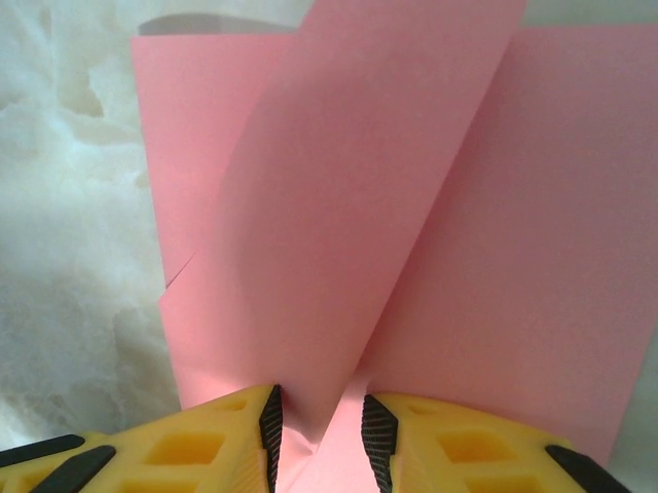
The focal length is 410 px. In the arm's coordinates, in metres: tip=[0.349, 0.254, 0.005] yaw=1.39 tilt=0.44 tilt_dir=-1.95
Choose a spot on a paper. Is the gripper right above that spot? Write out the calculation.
Paper: pixel (302, 149)
Going straight down, the gripper lands at: (331, 403)
Offset right in the picture ≈ -0.006 m
Offset up in the picture ≈ 0.057 m
Picture right, in the arm's axes = (cos(yaw), sin(yaw)) = (cos(1.39), sin(1.39)) = (0.180, 0.984)
Picture up, in the arm's axes = (-sin(yaw), cos(yaw)) = (-0.984, 0.180)
Move = offset right × picture right + offset up × picture up = -0.006 × (0.180, 0.984) + 0.057 × (-0.984, 0.180) = (-0.057, 0.004) m
Goal = tip + move = (0.349, 0.254) + (-0.057, 0.004) = (0.292, 0.258) m
Distance to move = √((-0.057)² + 0.004²) = 0.057 m
Lined up (within 0.02 m)? 0.057 ≥ 0.02, so no
